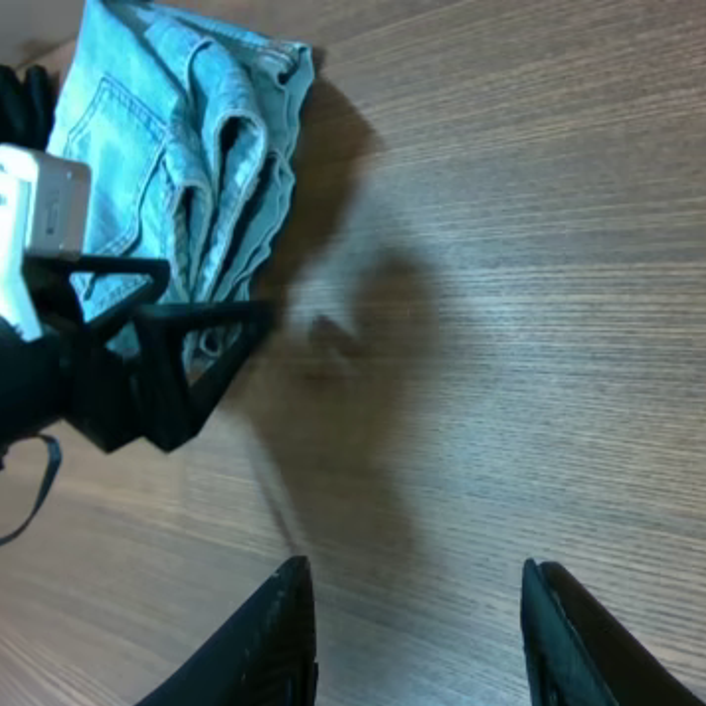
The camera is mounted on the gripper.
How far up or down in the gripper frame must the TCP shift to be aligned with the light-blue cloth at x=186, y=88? 5.8 centimetres up
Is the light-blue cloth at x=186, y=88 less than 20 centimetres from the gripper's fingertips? no
